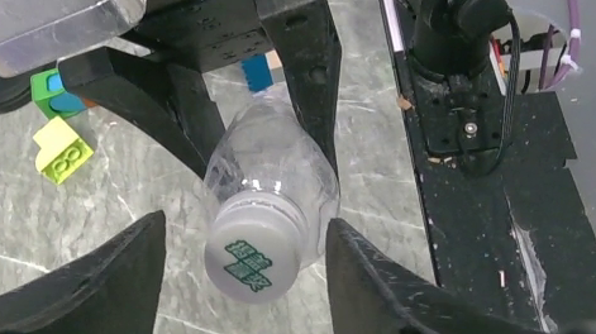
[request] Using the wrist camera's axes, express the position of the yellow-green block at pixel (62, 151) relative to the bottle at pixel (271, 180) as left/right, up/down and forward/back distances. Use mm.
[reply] 192 left / 21 up / 288 forward
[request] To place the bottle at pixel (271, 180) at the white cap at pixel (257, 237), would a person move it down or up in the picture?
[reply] down
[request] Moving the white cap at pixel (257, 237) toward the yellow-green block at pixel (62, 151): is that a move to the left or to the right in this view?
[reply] left
